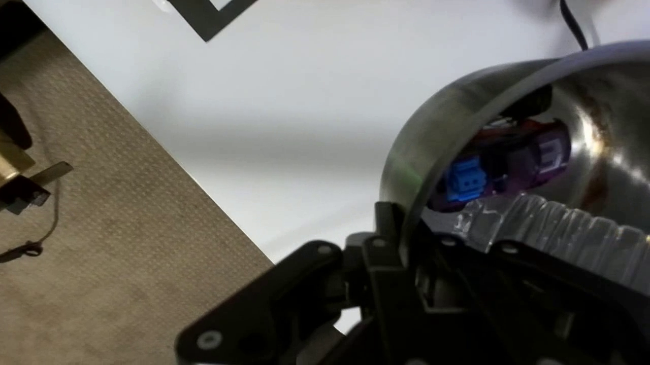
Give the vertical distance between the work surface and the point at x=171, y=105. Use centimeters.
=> 0.0 centimetres
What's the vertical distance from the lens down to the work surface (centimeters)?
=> 40.0 centimetres
